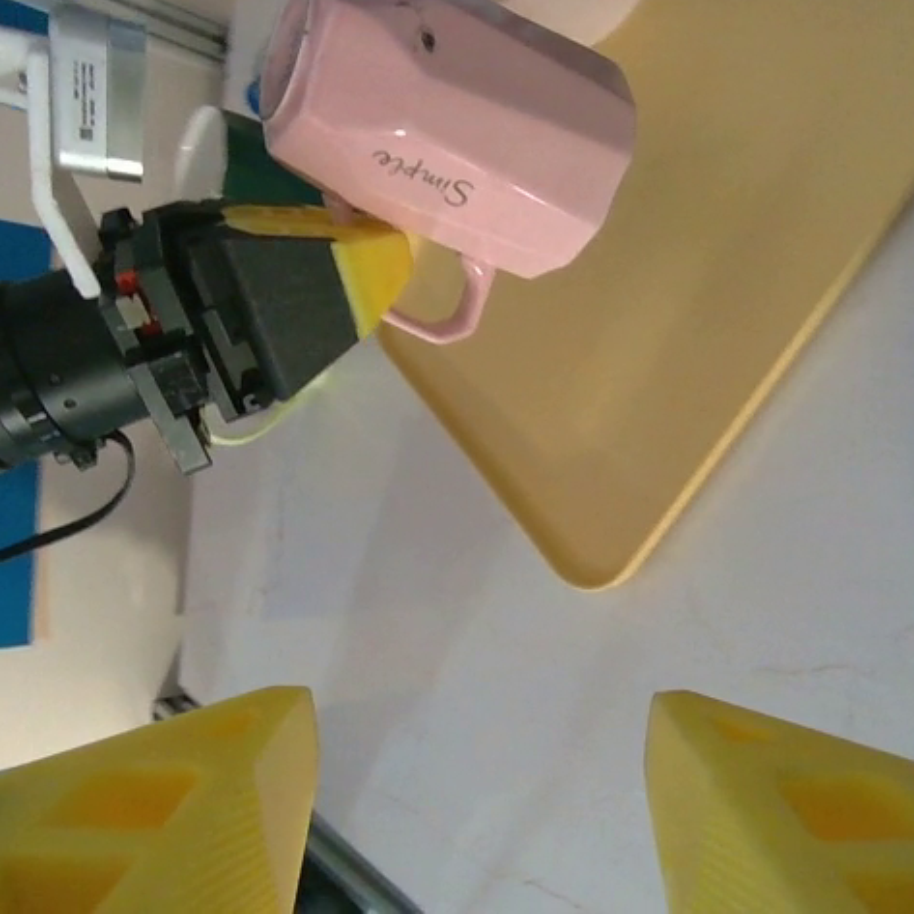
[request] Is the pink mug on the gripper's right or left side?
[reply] left
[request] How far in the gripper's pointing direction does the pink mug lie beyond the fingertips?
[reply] around 179 mm
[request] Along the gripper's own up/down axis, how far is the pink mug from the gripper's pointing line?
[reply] 62 mm up
